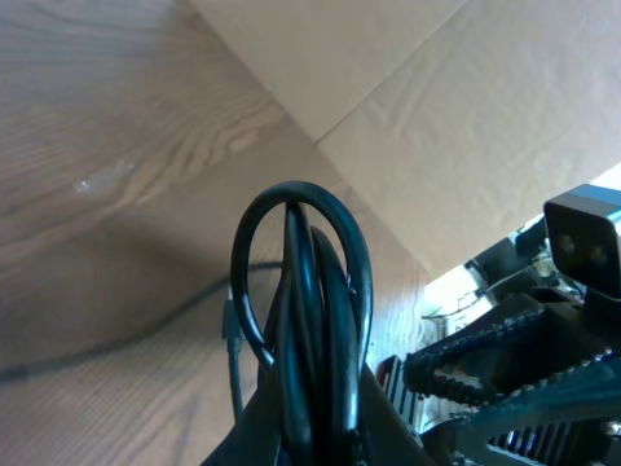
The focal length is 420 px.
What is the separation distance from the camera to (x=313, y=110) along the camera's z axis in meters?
0.90

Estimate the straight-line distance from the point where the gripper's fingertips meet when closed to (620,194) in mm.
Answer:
158

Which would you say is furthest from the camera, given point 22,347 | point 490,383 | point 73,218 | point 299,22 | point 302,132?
point 302,132

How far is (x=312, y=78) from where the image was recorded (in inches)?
34.26

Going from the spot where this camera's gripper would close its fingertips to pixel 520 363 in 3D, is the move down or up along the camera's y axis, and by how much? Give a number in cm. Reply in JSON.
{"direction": "down", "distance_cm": 3.3}

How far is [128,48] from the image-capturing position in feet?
2.08

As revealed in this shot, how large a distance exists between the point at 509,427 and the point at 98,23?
2.326 feet

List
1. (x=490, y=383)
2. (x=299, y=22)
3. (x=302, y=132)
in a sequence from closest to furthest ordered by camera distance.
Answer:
(x=490, y=383), (x=299, y=22), (x=302, y=132)

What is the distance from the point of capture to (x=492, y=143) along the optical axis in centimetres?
81.6

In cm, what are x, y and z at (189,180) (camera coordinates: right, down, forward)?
(-15.9, -6.9, 55.7)

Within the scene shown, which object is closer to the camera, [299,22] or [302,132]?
[299,22]

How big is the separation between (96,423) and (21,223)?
0.599 ft

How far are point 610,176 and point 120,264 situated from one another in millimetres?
906

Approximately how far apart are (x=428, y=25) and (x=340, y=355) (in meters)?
0.83

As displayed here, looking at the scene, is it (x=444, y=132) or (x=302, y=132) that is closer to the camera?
(x=444, y=132)

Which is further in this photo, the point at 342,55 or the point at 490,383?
the point at 342,55

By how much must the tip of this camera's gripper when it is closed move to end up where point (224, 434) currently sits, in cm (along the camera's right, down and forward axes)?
(-8.1, 15.1, 29.1)

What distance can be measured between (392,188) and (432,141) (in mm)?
130

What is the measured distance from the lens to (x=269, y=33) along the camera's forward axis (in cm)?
85.9

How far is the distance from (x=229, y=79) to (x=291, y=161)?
20.1cm

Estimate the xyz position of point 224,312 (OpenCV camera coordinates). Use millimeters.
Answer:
(-92, 85, 453)

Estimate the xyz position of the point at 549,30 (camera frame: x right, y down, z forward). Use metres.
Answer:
(0.416, -0.353, 0.712)

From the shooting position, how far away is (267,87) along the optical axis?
0.91 meters

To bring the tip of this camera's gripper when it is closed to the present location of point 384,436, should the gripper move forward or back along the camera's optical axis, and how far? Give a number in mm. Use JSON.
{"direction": "back", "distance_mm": 34}

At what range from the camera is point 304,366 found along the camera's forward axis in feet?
0.22

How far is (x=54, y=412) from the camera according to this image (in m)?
0.30

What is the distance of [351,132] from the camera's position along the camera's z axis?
0.89 metres
